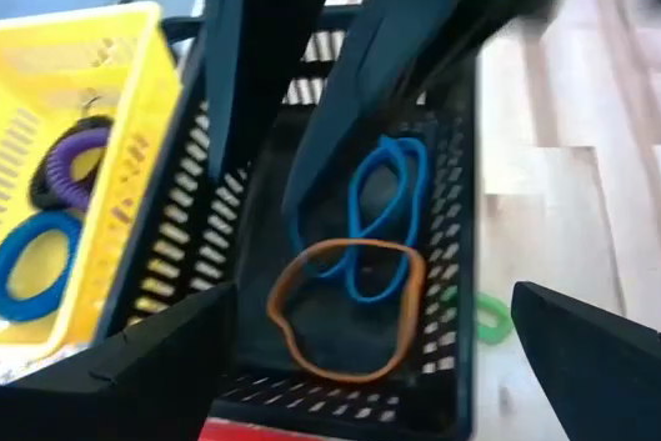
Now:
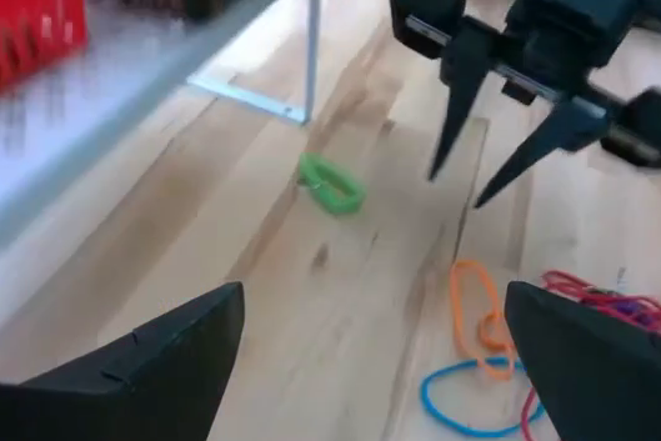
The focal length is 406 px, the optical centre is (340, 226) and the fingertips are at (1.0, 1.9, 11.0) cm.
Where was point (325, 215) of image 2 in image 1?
[487, 350]
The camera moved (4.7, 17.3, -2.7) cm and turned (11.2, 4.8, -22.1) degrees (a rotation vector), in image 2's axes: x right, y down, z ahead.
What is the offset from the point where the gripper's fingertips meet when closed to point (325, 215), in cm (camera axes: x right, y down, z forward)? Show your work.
Match in image 1: (487, 350)
Lens distortion: small
With the camera's turn undone = (487, 350) rotated by (-11.2, -4.8, 22.1) degrees = (386, 483)
Disparity in y = 483 - 215 = 268 px
Pixels from centre = 483 - 226 = 257 px
Depth = (focal length * move down - pixels from centre * move ahead) / disparity = (406 * 17.3 - 257 * (-2.7)) / 268 = (7023.8 - (-693.9)) / 268 = 7717.7 / 268 = 28.8 cm
Right of the camera = (x - centre x) * depth / focal length = (325 - 340) * 28.8 / 406 = -1.1 cm
Down from the camera = (y - centre y) * depth / focal length = (215 - 226) * 28.8 / 406 = -0.8 cm
Offset = (right, down, depth) - fingertips = (-1.1, -0.8, 28.8) - (1.0, 1.9, 11.0) = (-2.1, -2.7, 17.8) cm
If I closed now, would that point be between the fingertips? no
